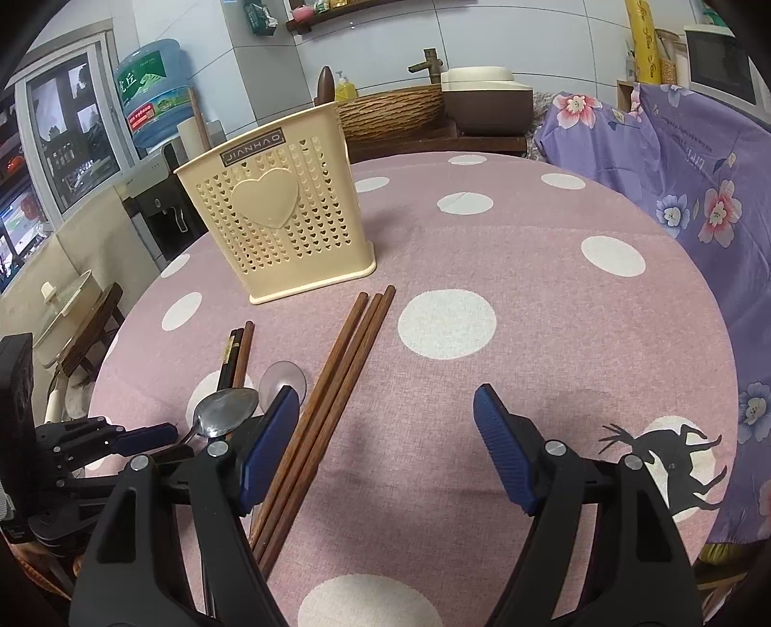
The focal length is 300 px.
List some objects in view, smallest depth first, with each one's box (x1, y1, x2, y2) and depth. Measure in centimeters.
- metal spoon: [181, 388, 259, 444]; 17.3 cm
- metal spoon: [258, 361, 307, 412]; 18.4 cm
- cream plastic basket: [176, 103, 376, 304]; 20.9 cm
- black chopstick: [217, 327, 244, 391]; 21.2 cm
- brown wooden chopstick: [232, 321, 255, 388]; 22.3 cm
- brown rice cooker: [441, 66, 533, 136]; 52.7 cm
- brown woven basin: [337, 84, 444, 141]; 66.9 cm
- bronze faucet: [408, 48, 443, 84]; 75.9 cm
- yellow soap bottle: [335, 71, 358, 101]; 92.0 cm

